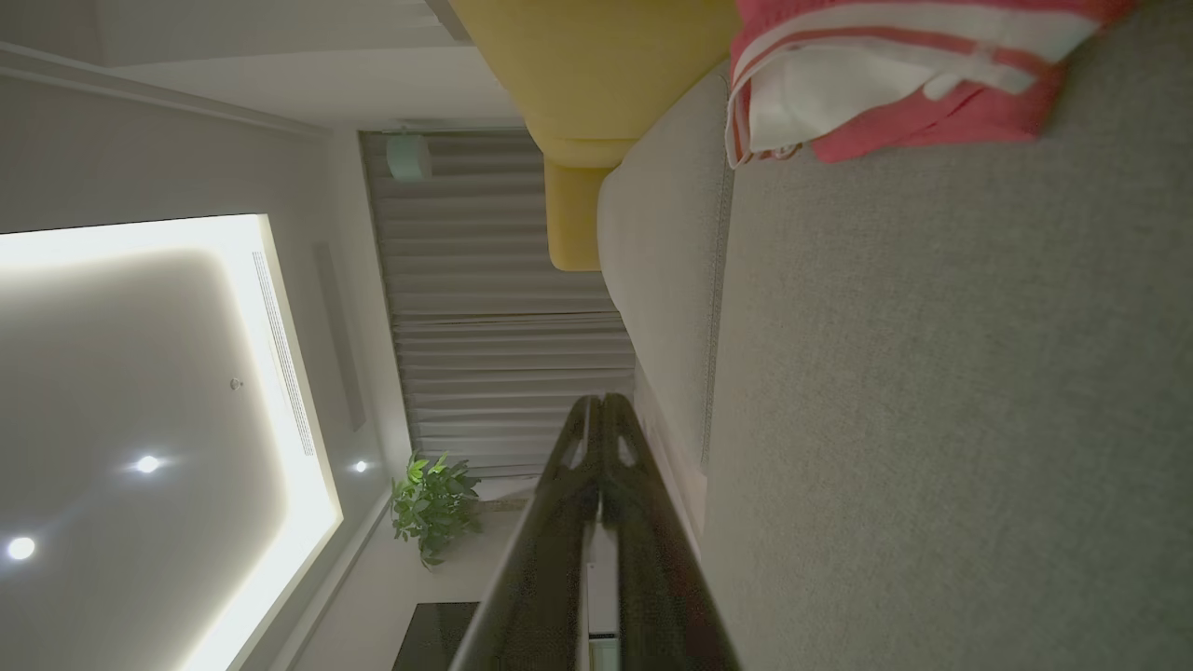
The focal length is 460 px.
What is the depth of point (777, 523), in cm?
26.5
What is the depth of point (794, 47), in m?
0.14
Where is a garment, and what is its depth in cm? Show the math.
Location: (868, 75)
Endpoints: (731, 83), (1061, 83)
Size in the image = 1061 − 731 = 330 px
Real size ≈ 9.8 cm
Depth = focal length × real size / size in the image = 460 × 9.8 / 330 = 13.7 cm
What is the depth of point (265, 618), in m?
2.54
